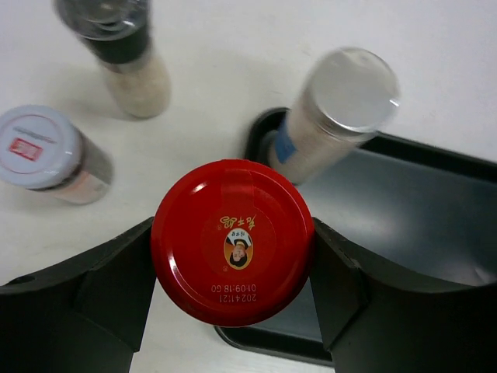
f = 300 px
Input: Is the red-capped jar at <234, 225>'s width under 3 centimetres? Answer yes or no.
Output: no
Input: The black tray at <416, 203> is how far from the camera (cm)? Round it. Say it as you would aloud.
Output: thirty-four centimetres
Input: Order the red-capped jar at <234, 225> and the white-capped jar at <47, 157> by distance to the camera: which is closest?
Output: the red-capped jar
